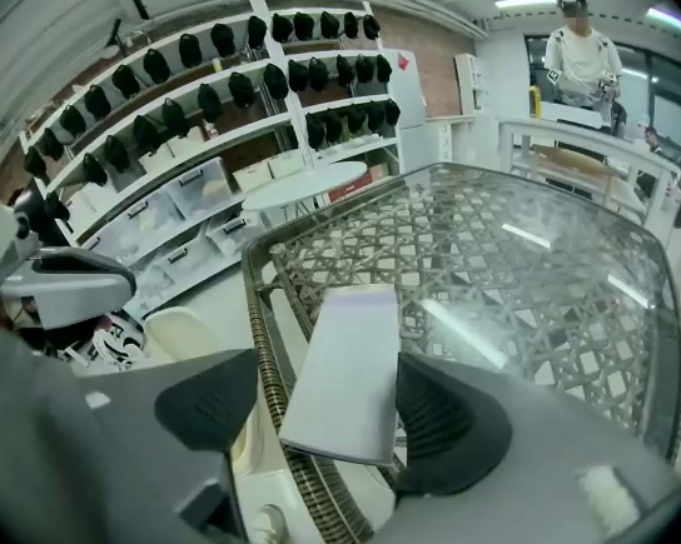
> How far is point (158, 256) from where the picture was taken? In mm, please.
1074 mm
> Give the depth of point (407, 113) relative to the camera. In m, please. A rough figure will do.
1.52 m
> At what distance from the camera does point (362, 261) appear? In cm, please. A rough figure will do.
27 cm
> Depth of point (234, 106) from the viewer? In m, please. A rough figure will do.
1.24 m
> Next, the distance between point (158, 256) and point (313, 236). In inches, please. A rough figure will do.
59 in
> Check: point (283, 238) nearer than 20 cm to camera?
no
